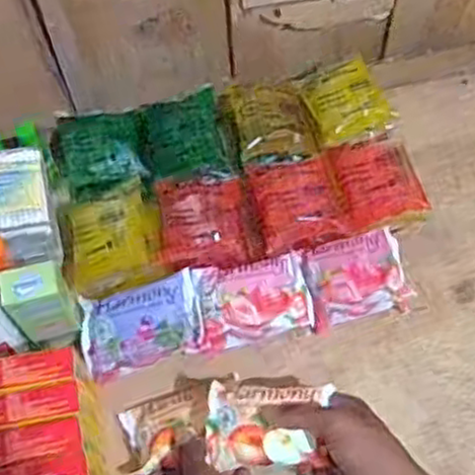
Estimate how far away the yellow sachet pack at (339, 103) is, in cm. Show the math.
Edge pixels: (330, 66), (366, 140)
True size ≈ 8.1 cm
Apparent size = √((366 - 330)² + (140 - 66)²) = 82 px
Focal length ≈ 710 px
Distance = focal length · true size / apparent size = 710 · 8.1 / 82 = 70.1 cm
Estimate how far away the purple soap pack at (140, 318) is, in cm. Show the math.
Edge pixels: (80, 344), (199, 308)
True size ≈ 10.6 cm
Apparent size = √((199 - 80)² + (344 - 308)²) = 124 px
Distance = focal length · true size / apparent size = 710 · 10.6 / 124 = 60.7 cm
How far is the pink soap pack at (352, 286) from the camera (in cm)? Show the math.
Edge pixels: (308, 288), (402, 265)
True size ≈ 8.8 cm
Apparent size = √((402 - 308)² + (288 - 265)²) = 97 px
Distance = focal length · true size / apparent size = 710 · 8.8 / 97 = 64.4 cm
